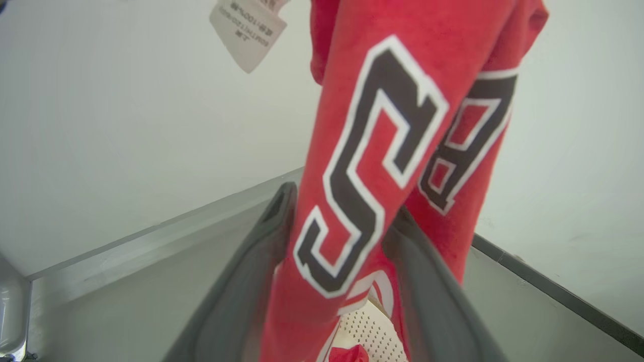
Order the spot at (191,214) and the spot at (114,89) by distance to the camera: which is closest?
The spot at (114,89).
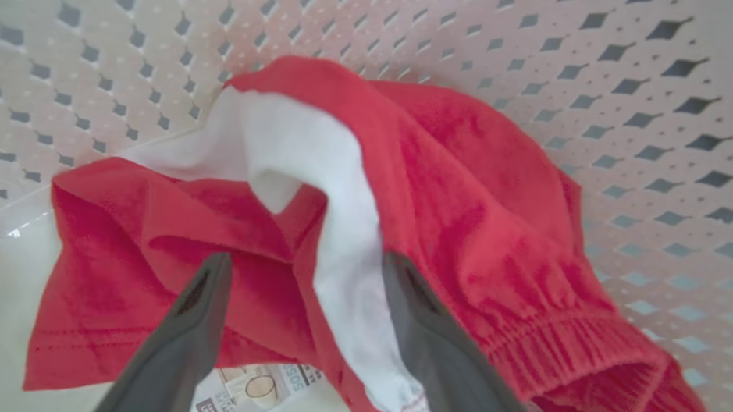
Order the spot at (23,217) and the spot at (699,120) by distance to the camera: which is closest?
The spot at (699,120).
